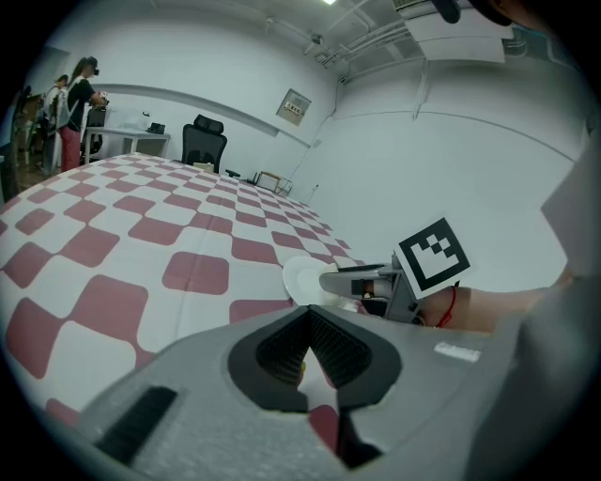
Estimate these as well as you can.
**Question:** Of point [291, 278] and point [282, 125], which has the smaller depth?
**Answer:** point [291, 278]

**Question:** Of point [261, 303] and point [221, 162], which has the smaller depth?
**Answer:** point [261, 303]

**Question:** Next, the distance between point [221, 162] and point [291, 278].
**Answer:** approx. 2.74 meters

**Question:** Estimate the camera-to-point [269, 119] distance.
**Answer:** approx. 1.95 meters

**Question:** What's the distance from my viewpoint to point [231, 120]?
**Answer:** approx. 1.80 meters

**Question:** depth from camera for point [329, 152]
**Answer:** approx. 2.03 meters

